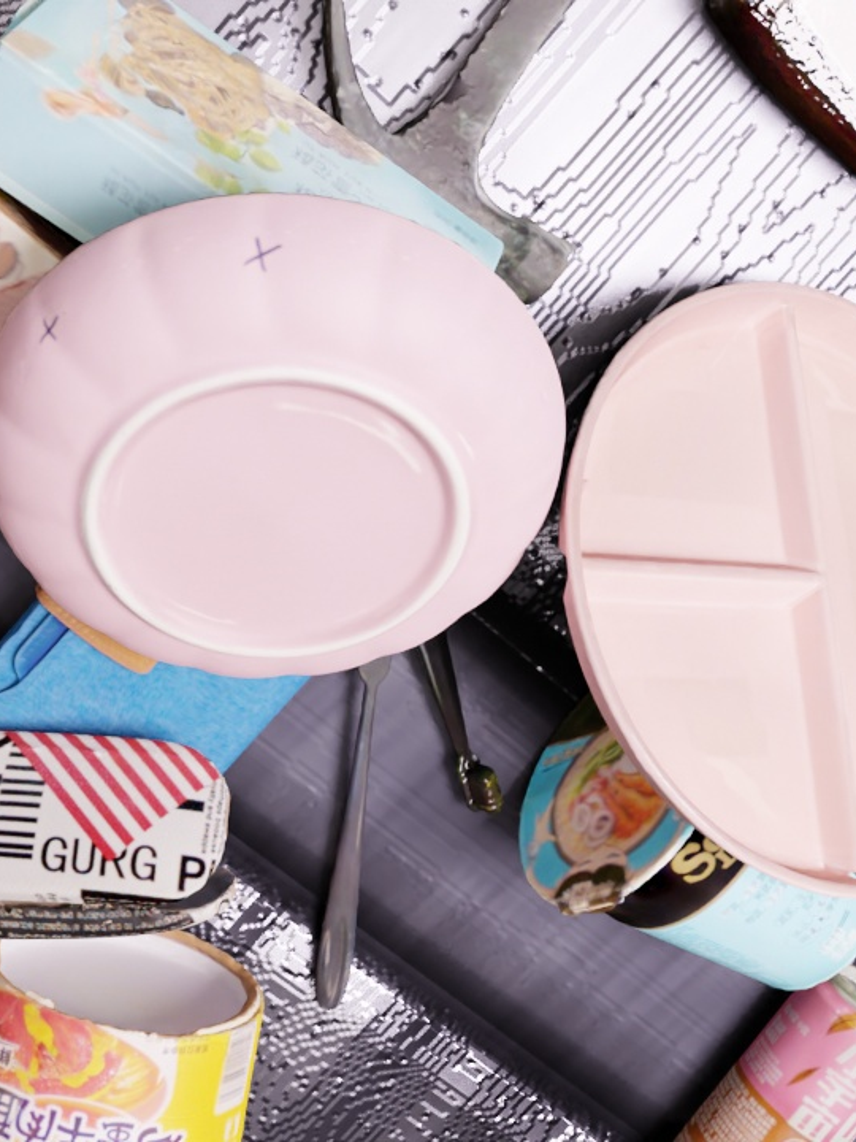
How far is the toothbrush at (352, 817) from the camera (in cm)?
60.3
